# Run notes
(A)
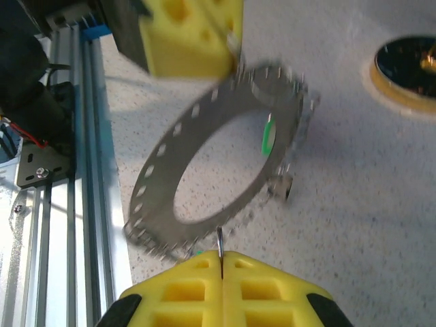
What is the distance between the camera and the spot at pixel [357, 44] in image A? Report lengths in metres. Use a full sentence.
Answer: In camera coordinates, the spot at pixel [357, 44] in image A has a depth of 0.448 meters.
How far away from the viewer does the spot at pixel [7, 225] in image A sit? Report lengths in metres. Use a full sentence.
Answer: The scene depth at the spot at pixel [7, 225] in image A is 0.310 meters.
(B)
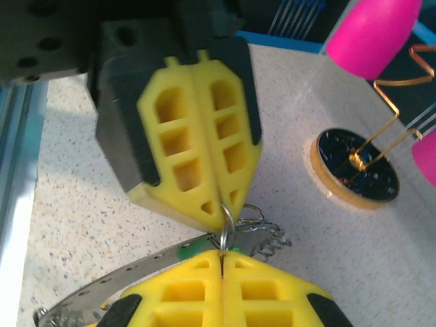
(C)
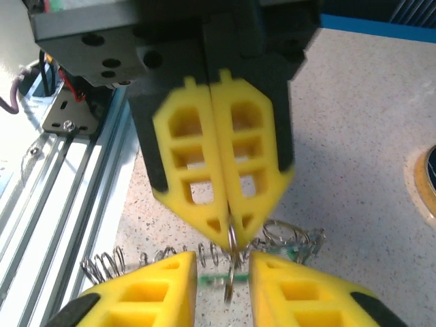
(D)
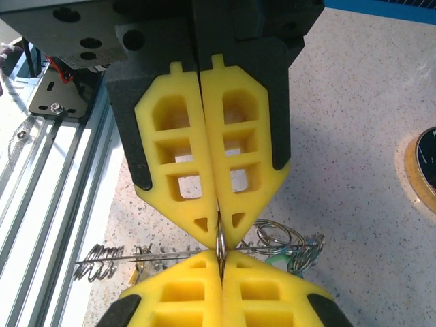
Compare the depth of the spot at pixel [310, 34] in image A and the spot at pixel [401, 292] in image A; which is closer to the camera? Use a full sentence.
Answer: From the camera's viewpoint, the closer of the spot at pixel [310, 34] in image A and the spot at pixel [401, 292] in image A is the spot at pixel [401, 292] in image A.
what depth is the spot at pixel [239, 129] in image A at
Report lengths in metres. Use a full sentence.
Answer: The spot at pixel [239, 129] in image A is at a depth of 0.363 meters.
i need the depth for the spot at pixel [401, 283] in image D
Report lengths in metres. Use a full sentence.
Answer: Measured from the camera, the spot at pixel [401, 283] in image D is 0.298 meters away.
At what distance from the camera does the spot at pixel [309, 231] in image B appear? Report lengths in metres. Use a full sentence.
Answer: Along the camera's viewing axis, the spot at pixel [309, 231] in image B is 0.355 meters out.
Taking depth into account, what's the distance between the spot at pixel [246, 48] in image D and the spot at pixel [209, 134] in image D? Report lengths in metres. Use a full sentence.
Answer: The estimated distance from the spot at pixel [209, 134] in image D to the spot at pixel [246, 48] in image D is 0.028 meters.
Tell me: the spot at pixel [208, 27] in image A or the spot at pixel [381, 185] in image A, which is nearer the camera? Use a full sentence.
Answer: Looking at the spot at pixel [208, 27] in image A and the spot at pixel [381, 185] in image A, the camera sits closer to the spot at pixel [208, 27] in image A.
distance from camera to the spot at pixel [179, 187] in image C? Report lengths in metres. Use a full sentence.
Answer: Seen from the camera, the spot at pixel [179, 187] in image C lies at a depth of 0.092 meters.
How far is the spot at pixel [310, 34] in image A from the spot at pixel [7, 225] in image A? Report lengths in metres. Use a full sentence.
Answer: The spot at pixel [310, 34] in image A and the spot at pixel [7, 225] in image A sit about 0.542 meters from each other.
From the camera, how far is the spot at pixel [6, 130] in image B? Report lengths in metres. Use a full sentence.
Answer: The depth of the spot at pixel [6, 130] in image B is 0.325 meters.
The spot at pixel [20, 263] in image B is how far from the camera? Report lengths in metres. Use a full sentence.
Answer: The distance between the lens and the spot at pixel [20, 263] in image B is 0.242 meters.
